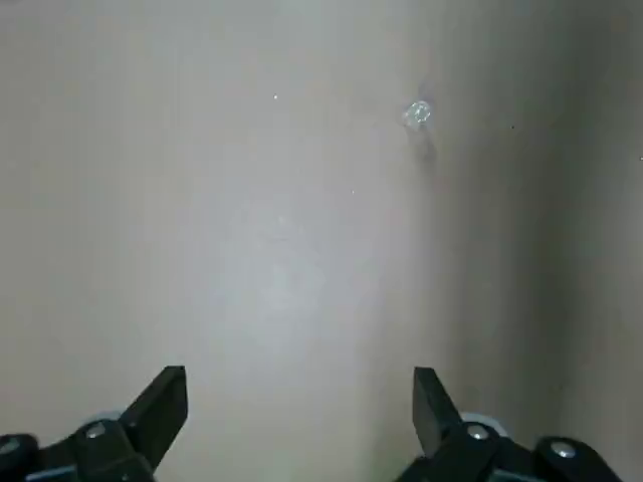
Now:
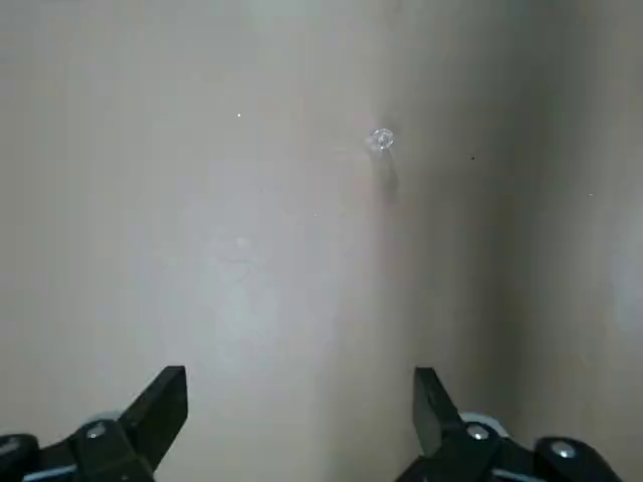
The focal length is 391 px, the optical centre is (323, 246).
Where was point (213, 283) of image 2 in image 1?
[255, 264]
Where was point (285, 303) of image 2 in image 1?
[326, 281]
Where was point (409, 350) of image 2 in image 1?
[451, 326]
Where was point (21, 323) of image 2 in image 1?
[81, 306]
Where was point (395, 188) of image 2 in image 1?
[433, 162]
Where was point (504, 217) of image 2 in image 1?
[548, 187]
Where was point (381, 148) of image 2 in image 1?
[418, 121]
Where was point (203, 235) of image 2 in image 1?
[244, 217]
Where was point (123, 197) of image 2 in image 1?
[167, 183]
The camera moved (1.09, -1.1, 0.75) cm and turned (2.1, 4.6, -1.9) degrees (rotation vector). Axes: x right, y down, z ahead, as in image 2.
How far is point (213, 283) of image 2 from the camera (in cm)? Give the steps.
Same point in image 1: (255, 264)
Lens distortion: small
With the camera's turn undone = (255, 264) rotated by (-2.1, -4.6, 1.9) degrees = (221, 276)
Shift in x = 221 - 213 = 8 px, too small to triangulate
Depth ≈ 58.1 cm
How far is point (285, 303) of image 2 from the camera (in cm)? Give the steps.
Same point in image 1: (326, 281)
Lens distortion: small
With the camera's turn undone = (326, 281) rotated by (-2.1, -4.6, 1.9) degrees = (293, 295)
Shift in x = 293 - 285 = 8 px, too small to triangulate
Depth ≈ 58.4 cm
